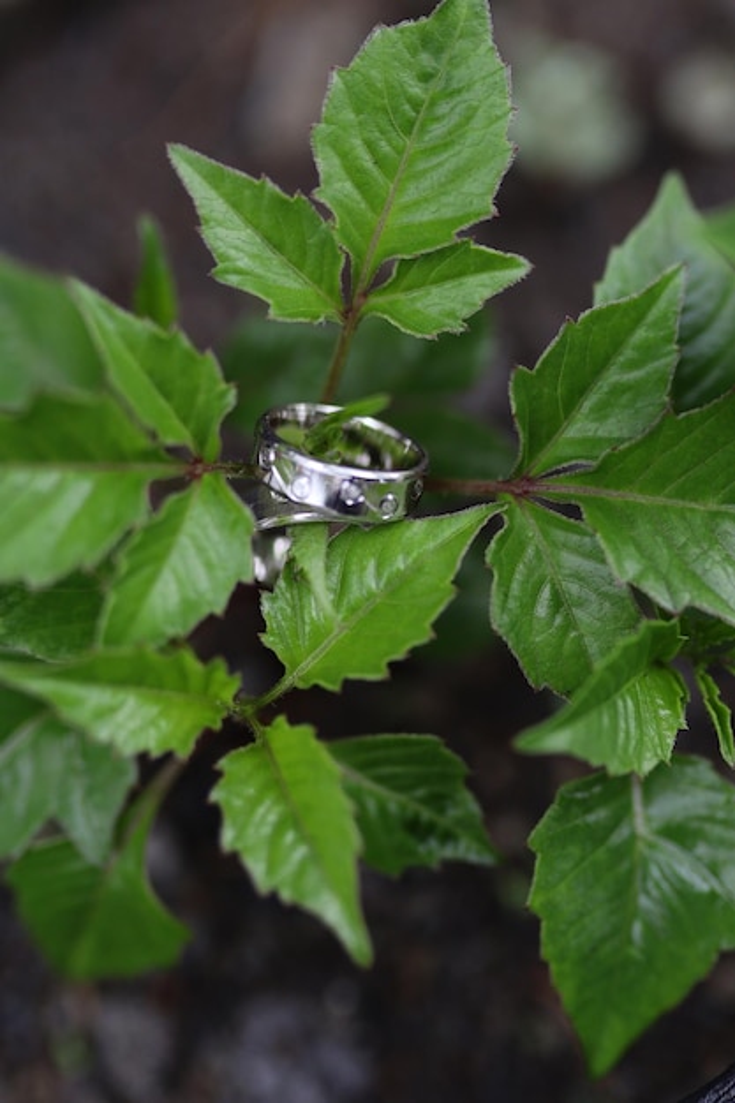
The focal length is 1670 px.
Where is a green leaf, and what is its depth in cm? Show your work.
Pixel: (295, 827)
Edge pixels: (259, 732), (362, 964)
Size in pixels = sqrt((362 - 259)**2 + (964 - 732)**2) = 254 px
Physical size ~ 2.8 cm
Depth = focal length * physical size / size in pixels = 1670 * 2.8 / 254 = 18.4 cm
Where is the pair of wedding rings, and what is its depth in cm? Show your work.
Pixel: (326, 474)
Edge pixels: (249, 501), (422, 448)
Size in pixels = sqrt((422 - 249)**2 + (501 - 448)**2) = 181 px
Physical size ~ 2.2 cm
Depth = focal length * physical size / size in pixels = 1670 * 2.2 / 181 = 20.3 cm
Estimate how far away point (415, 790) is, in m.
0.22
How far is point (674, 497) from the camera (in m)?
0.20
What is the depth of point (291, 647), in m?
0.20
